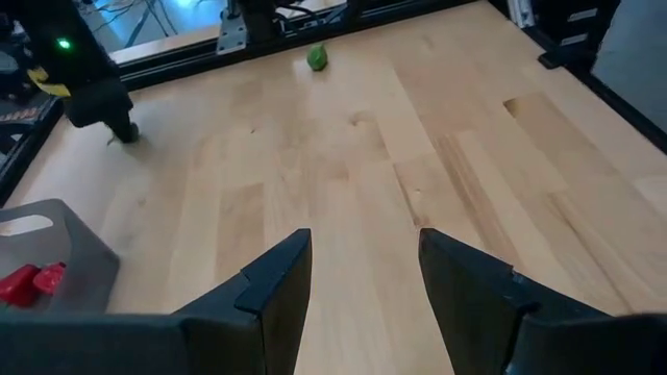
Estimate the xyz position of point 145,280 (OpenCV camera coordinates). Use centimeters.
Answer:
(-18.0, 8.5, 31.7)

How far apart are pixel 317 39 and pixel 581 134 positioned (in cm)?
39.6

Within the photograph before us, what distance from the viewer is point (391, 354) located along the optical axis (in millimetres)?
237

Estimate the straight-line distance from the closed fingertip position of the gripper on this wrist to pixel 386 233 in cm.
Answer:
19.4

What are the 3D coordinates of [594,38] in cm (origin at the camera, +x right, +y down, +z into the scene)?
(45.4, -26.9, 58.8)

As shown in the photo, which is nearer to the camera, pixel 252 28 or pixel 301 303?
pixel 301 303

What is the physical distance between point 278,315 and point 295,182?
0.292 metres

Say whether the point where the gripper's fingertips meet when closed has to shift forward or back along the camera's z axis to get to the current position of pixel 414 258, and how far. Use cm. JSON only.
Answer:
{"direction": "forward", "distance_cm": 17.1}

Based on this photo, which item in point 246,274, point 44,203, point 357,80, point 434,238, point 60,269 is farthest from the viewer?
point 357,80

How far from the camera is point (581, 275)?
0.246 m

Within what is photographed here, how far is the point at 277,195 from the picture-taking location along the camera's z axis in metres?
0.354

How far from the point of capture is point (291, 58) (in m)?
0.529

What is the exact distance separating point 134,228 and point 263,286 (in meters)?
0.358

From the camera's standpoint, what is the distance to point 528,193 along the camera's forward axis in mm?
298

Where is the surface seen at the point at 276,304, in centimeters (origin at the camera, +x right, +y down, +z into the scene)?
(-1.2, 2.3, 6.9)

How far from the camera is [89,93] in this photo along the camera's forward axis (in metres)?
0.363

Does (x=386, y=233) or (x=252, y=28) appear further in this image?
(x=252, y=28)

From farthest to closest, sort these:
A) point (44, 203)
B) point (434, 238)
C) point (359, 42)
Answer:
point (359, 42), point (44, 203), point (434, 238)

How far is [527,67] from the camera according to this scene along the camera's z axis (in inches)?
16.07

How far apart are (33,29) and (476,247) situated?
47.1cm

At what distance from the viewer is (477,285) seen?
69 mm

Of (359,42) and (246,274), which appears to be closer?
(246,274)

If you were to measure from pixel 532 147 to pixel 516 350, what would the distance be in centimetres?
32.4

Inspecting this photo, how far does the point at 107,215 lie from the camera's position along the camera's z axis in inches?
15.09

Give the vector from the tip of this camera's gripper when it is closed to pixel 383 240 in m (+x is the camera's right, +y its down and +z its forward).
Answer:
(0.031, 0.024, 0.187)

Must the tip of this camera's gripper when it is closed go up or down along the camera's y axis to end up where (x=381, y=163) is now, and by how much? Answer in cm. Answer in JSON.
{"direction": "up", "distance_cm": 4.8}

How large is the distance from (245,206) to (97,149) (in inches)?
11.07
